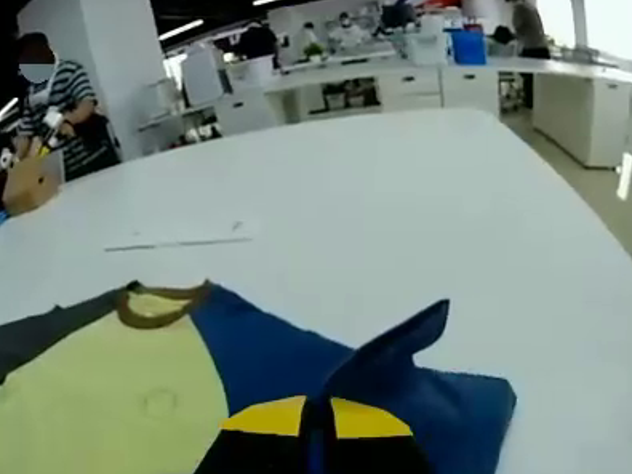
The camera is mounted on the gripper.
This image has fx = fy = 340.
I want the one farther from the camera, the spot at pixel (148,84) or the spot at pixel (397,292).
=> the spot at pixel (148,84)
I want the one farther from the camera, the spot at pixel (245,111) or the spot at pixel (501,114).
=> the spot at pixel (501,114)
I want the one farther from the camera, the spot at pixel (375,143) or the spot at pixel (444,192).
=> the spot at pixel (375,143)
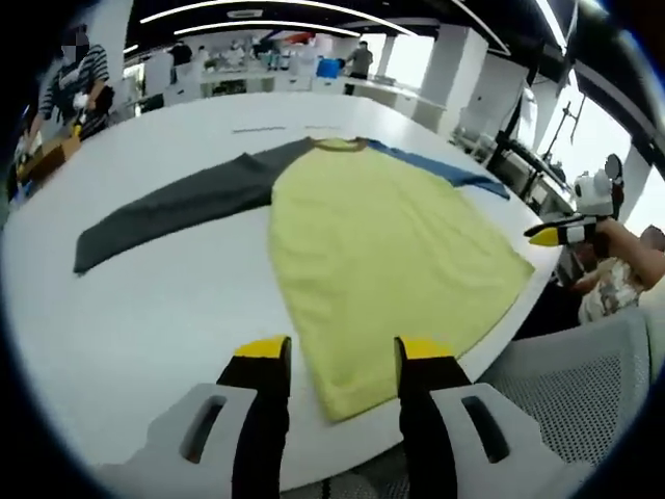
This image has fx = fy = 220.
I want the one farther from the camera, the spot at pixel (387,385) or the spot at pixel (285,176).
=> the spot at pixel (285,176)
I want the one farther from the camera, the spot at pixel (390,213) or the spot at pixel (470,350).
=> the spot at pixel (390,213)
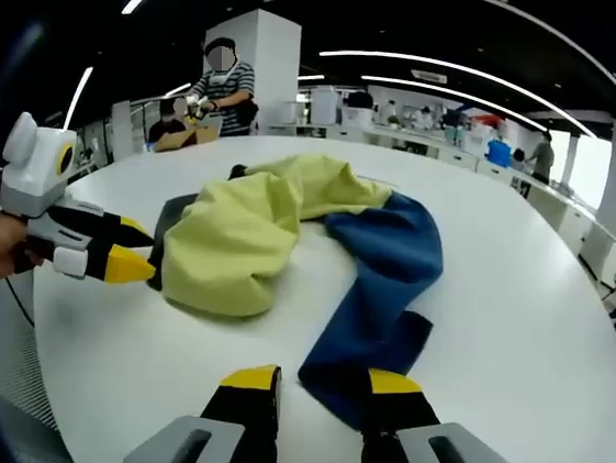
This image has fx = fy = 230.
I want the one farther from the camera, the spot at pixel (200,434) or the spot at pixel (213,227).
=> the spot at pixel (213,227)
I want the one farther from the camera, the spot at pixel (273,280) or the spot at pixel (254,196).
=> the spot at pixel (254,196)
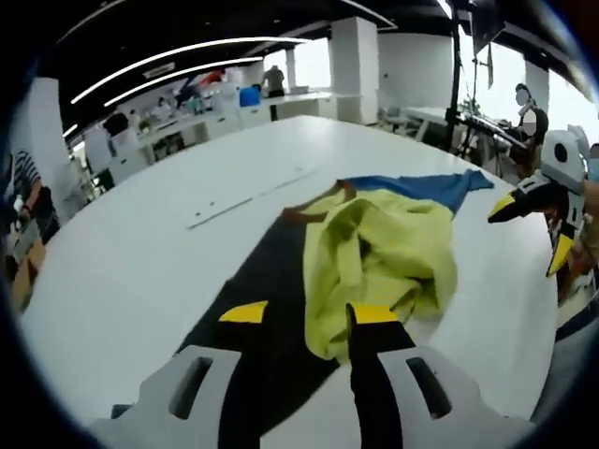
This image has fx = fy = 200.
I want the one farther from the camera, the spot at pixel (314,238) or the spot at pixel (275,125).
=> the spot at pixel (275,125)
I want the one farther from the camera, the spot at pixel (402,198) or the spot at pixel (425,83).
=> the spot at pixel (425,83)
